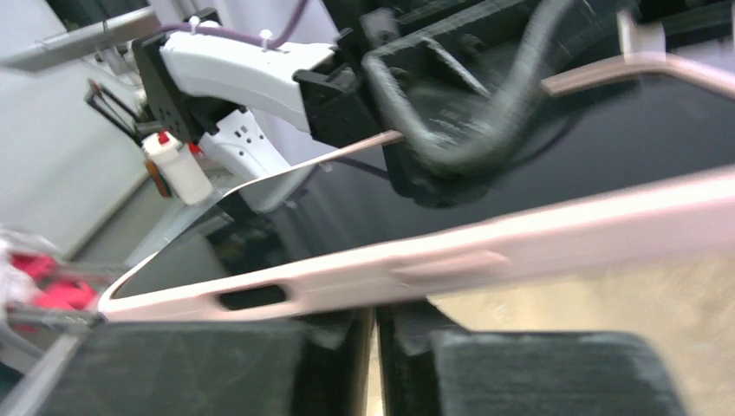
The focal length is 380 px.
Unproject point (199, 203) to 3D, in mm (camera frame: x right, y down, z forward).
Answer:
(-423, -24, 907)

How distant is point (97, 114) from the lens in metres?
2.451

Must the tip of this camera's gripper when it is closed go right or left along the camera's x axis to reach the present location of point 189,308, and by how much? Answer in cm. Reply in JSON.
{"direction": "left", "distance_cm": 3.8}

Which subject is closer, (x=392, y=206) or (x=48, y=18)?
(x=392, y=206)

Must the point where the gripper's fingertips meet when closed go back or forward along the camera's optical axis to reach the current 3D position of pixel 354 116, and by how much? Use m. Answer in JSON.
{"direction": "forward", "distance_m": 0.114}

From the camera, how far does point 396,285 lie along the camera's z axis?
0.068m

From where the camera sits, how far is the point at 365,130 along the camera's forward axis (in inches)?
10.35

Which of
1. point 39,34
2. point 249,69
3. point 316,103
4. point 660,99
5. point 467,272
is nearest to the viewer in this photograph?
point 467,272

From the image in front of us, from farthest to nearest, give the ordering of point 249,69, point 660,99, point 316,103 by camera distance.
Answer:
point 249,69 > point 316,103 > point 660,99

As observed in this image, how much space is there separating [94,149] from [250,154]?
8.627 feet

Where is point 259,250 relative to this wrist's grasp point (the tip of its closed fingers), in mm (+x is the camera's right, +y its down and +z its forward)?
(-24, -18, -64)

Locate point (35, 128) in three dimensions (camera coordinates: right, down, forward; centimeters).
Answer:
(-193.3, -48.2, 211.7)

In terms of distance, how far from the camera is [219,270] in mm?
83

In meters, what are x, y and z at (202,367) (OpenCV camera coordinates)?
(-0.015, 0.013, 0.032)

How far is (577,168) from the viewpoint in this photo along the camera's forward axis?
74 mm

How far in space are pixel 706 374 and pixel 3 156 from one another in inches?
112.76

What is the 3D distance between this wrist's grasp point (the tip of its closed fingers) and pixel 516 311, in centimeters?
43.8

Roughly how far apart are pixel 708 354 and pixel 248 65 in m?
0.579

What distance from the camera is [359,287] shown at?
6.9cm

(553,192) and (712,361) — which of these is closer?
(553,192)

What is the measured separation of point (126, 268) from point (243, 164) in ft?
1.626

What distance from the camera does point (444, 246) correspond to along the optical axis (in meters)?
0.062

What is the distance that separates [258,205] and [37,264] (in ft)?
3.286

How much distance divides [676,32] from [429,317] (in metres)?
0.172

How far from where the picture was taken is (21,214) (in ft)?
6.765

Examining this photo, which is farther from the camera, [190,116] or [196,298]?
[190,116]

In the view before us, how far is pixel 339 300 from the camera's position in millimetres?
73
